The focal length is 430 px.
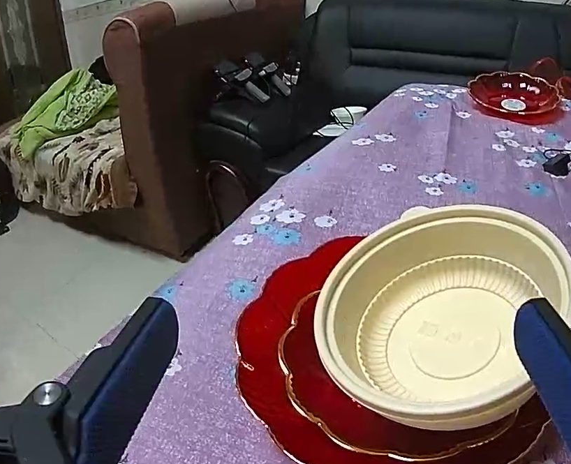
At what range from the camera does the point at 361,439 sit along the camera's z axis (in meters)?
0.21

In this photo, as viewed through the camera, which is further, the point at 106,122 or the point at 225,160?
the point at 106,122

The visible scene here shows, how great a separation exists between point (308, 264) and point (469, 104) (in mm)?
507

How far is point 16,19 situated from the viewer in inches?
92.48

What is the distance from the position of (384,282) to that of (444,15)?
57.40 inches

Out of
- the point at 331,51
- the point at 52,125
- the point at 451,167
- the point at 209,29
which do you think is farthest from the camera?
the point at 52,125

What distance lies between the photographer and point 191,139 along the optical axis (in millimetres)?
1443

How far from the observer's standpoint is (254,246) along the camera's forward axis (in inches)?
15.56

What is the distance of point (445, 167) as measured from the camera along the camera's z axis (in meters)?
0.49

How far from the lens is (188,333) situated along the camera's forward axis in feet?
1.04

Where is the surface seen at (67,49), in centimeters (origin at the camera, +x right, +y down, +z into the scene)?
(-176.3, -134.4, 283.3)

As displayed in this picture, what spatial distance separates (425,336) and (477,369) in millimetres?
43

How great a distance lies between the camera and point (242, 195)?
148.4 cm

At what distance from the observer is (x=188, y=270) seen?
382 millimetres

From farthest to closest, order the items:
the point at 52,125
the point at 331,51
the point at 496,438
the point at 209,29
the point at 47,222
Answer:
the point at 47,222 > the point at 52,125 > the point at 331,51 > the point at 209,29 > the point at 496,438

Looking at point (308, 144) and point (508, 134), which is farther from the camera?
point (308, 144)

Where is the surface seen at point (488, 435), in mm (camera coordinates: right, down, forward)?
(103, 113, 193)

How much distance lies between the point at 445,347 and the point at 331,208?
22.0 cm

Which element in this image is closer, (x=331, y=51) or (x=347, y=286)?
(x=347, y=286)

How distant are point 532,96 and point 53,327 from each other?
1636 millimetres

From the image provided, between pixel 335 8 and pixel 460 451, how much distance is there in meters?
1.73

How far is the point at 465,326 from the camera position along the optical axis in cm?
24.5

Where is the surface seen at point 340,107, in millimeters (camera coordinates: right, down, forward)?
(210, -482, 1602)
